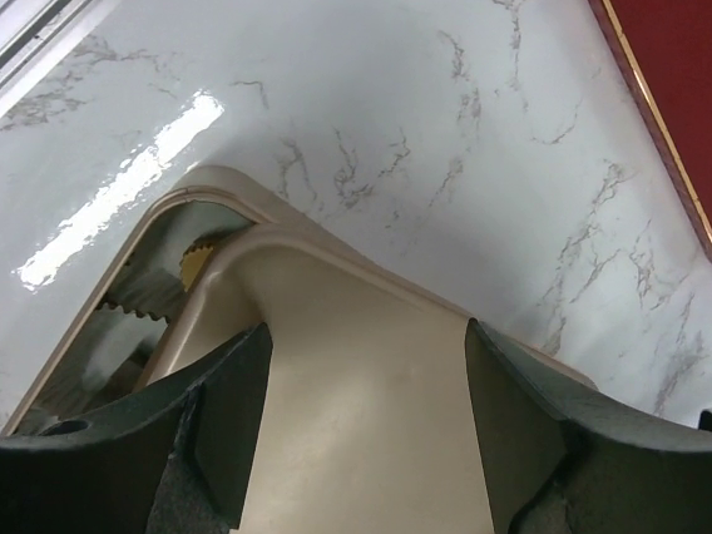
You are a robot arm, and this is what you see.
How much distance separates the camera from pixel (317, 179)? Use cm. Number only.
21.6
Say how much deeper pixel (499, 231) sits than pixel (391, 509). Use cm. Number only.
5.0
Report the depth value at pixel (316, 481). Use cm. Number only.
17.8
